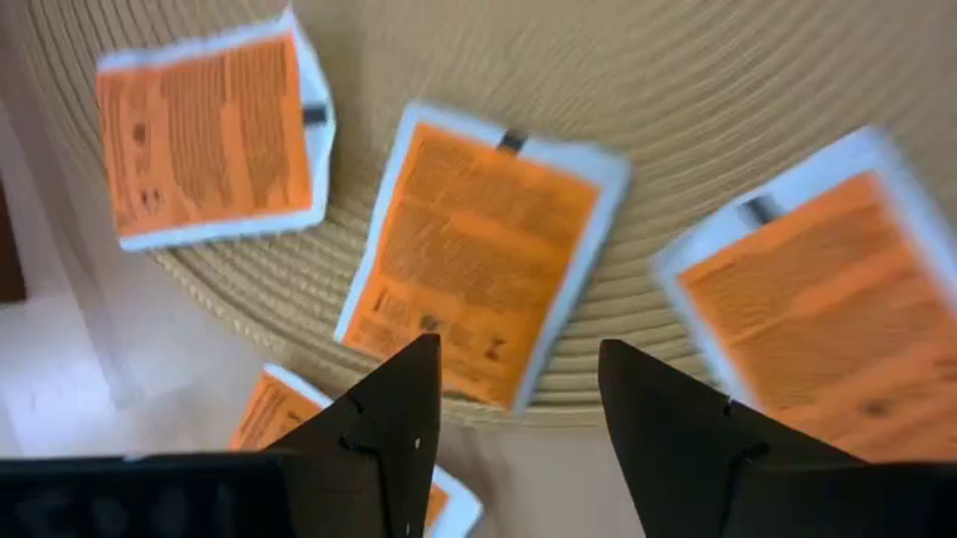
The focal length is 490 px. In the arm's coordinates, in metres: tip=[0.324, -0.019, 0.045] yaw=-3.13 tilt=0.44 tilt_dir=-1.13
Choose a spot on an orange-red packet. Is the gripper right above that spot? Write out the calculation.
Orange-red packet: at (497, 203)
Going straight down, the gripper lands at: (539, 343)
Error right in the picture ≈ -0.012 m
Error up in the picture ≈ 0.040 m
Picture right, in the arm's axes = (cos(yaw), sin(yaw)) = (cos(-3.13), sin(-3.13)) = (-1.000, -0.012)
Picture up, in the arm's axes = (-sin(yaw), cos(yaw)) = (0.012, -1.000)
Move = error right · picture right + error up · picture up = -0.012 · (-1.000, -0.012) + 0.040 · (0.012, -1.000) = (0.012, -0.040) m
Goal = tip + move = (0.324, -0.019) + (0.012, -0.040) = (0.336, -0.059) m
Distance to move = √(0.012² + (-0.040)²) = 0.042 m
Lined up (within 0.02 m)? 0.042 ≥ 0.02, so no
